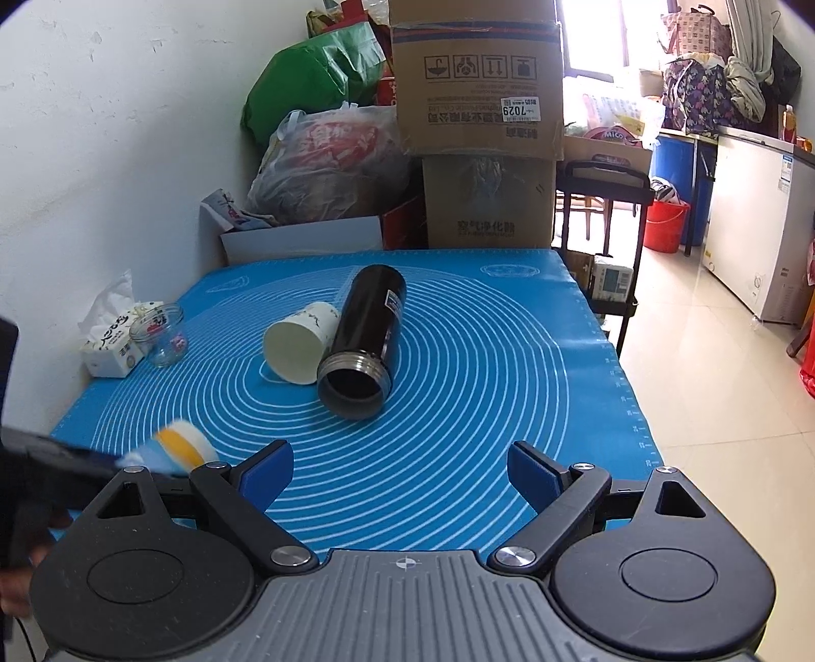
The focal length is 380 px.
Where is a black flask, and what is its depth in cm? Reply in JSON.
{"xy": [367, 339], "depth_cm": 31.3}
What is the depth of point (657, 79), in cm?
146.7
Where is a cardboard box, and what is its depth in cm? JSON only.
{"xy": [479, 77], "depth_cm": 43.4}
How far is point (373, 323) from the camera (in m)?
0.33
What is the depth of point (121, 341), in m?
0.40
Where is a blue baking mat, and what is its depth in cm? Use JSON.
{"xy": [484, 408], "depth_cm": 31.6}
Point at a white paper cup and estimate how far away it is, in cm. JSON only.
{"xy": [298, 349], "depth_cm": 34.5}
